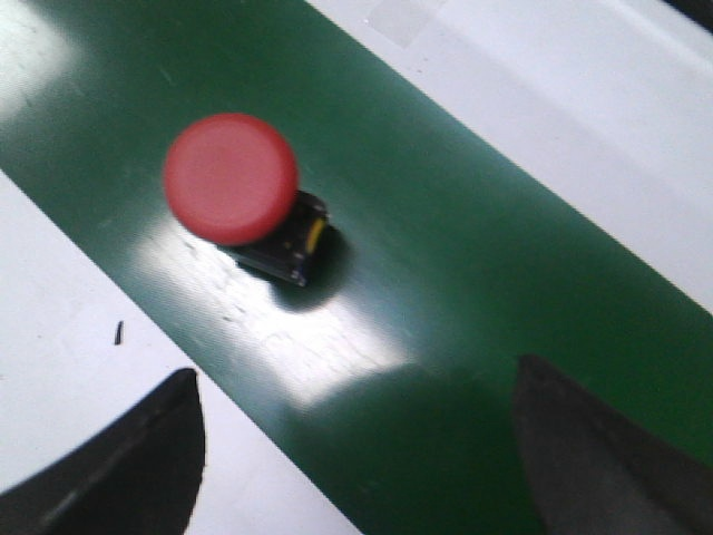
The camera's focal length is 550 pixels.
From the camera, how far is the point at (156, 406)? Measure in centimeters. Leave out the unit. 9
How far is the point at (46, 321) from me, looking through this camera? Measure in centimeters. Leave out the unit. 30
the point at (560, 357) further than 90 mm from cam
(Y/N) Y
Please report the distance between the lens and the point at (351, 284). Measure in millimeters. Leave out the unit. 220
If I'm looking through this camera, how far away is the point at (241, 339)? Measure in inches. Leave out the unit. 9
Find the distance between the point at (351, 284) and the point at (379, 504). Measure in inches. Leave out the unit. 3
